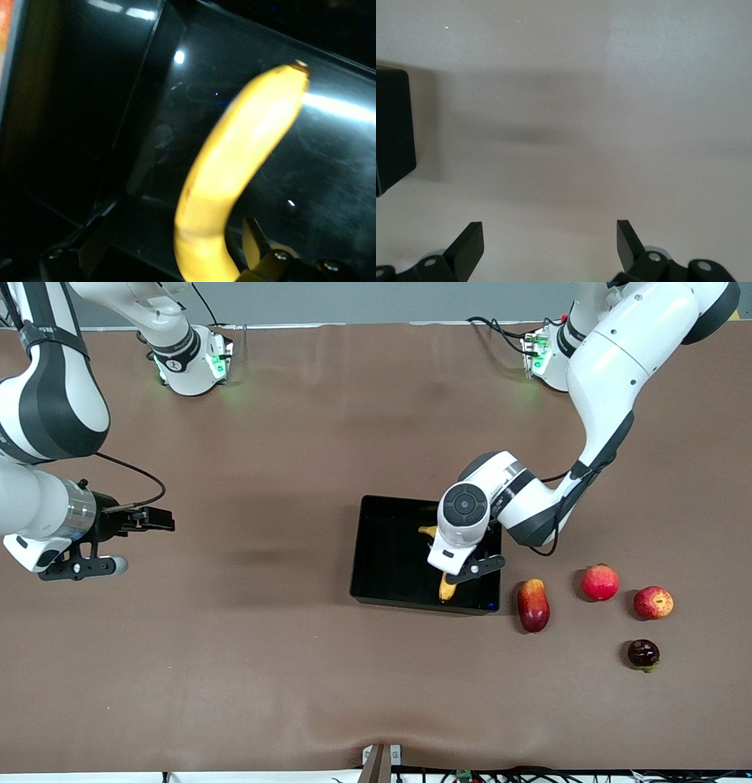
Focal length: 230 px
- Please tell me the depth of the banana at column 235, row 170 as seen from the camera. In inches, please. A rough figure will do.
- The depth is 5 inches.
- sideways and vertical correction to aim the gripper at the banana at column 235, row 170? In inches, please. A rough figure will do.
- The move is 1 inch to the right and 2 inches up.
